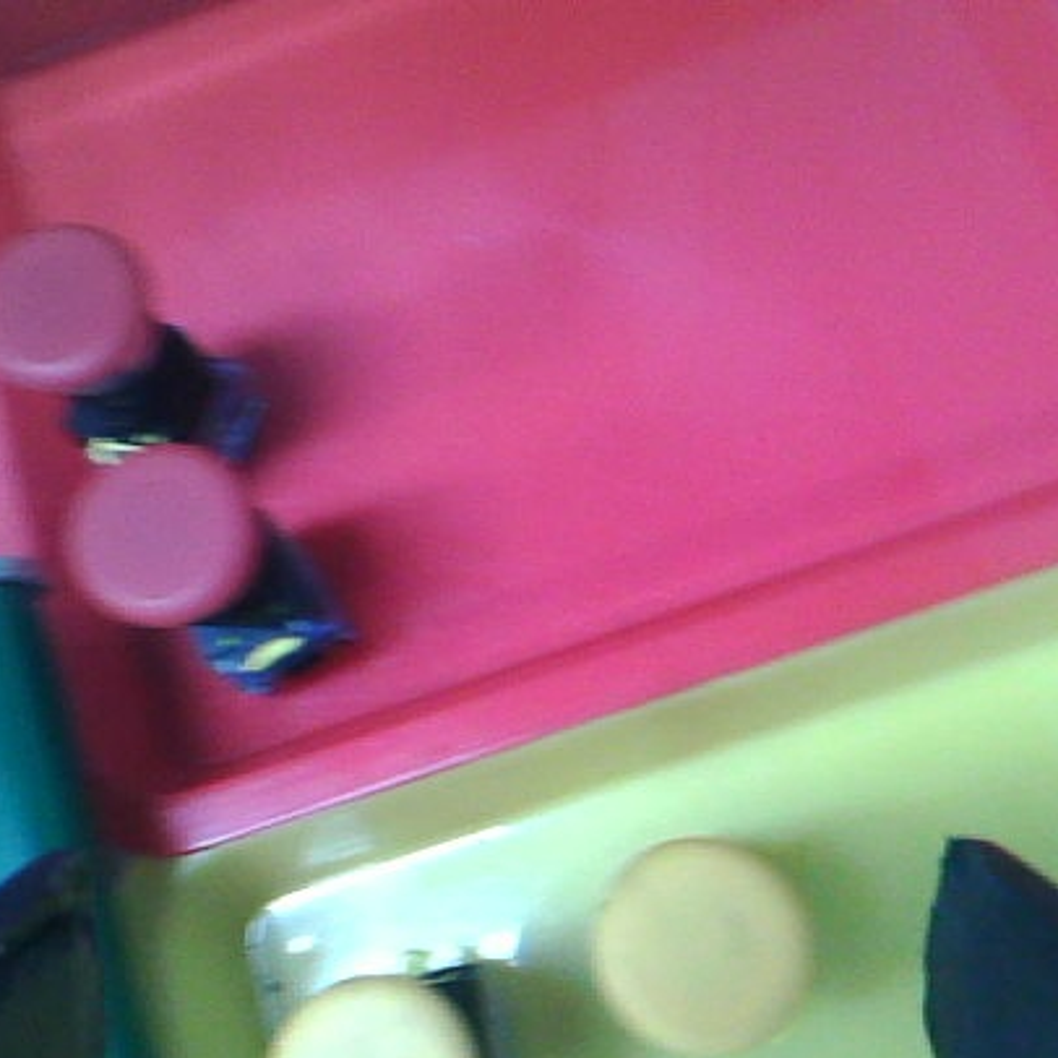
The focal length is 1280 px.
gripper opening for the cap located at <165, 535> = 3.8 centimetres
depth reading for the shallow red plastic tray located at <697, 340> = 33.6 centimetres
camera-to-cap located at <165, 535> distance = 25.5 centimetres
